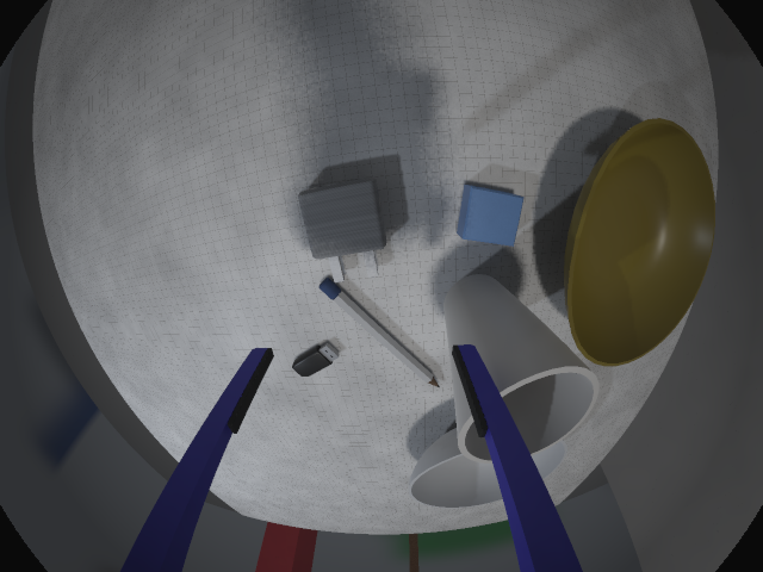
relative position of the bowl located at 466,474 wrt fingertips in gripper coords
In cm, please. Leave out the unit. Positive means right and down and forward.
[11.3, 26.1, 7.5]
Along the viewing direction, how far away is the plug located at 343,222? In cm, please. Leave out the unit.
15.0
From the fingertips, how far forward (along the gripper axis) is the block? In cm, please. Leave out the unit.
6.9
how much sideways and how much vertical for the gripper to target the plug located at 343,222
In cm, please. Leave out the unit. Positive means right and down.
[-1.3, -3.4]
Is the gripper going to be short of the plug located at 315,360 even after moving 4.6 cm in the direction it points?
Yep.
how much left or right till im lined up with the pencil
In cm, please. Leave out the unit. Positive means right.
0.4
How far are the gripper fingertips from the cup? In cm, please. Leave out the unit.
5.7
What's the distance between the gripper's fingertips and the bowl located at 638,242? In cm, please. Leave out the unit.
23.8
